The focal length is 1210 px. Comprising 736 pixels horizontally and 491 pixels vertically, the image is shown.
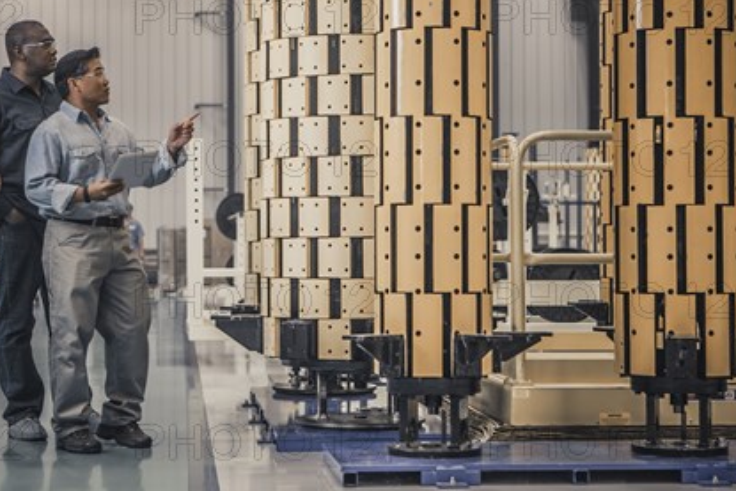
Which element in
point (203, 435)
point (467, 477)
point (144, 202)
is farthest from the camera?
point (144, 202)

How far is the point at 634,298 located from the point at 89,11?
18195mm

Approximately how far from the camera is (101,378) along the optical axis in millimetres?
9602

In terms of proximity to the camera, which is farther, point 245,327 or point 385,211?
point 245,327

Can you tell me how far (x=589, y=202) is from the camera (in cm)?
1266

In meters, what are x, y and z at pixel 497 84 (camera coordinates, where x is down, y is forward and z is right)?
(-3.02, 22.75, 2.42)

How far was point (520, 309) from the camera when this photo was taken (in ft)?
19.7

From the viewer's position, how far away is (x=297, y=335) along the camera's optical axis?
6.30 m

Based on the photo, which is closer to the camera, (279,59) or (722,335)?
(722,335)

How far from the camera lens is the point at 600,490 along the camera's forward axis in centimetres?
502

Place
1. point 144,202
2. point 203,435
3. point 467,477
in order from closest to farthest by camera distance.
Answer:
point 467,477, point 203,435, point 144,202

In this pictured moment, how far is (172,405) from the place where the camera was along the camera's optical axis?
26.1 feet

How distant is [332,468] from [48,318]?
1.69 meters

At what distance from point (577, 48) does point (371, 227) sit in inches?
702

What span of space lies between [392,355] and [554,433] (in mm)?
1335

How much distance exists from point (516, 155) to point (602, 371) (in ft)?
3.94

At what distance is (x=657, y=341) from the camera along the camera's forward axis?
5357 millimetres

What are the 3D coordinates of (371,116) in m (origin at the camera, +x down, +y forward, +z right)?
(-0.70, 6.58, 0.02)

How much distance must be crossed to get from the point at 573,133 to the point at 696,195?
3.15 ft

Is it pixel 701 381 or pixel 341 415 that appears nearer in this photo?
pixel 701 381

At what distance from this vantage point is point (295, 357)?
20.7ft

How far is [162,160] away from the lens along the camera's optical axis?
18.9 ft

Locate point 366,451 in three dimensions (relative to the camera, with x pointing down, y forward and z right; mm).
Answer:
(922, 5483, -9)
